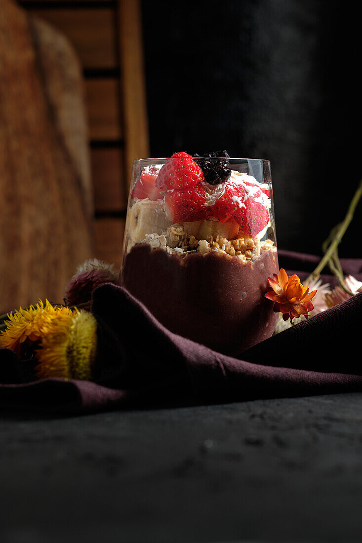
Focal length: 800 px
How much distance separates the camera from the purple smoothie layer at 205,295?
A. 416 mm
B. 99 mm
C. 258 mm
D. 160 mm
A.

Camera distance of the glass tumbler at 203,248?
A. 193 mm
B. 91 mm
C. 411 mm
C.

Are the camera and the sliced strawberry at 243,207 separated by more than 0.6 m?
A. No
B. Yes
A.

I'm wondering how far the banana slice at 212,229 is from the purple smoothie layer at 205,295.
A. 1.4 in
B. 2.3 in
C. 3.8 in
A.

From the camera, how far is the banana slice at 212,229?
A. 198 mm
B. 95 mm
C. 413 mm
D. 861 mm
C.

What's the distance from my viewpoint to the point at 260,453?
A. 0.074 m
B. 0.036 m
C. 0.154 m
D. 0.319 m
D.

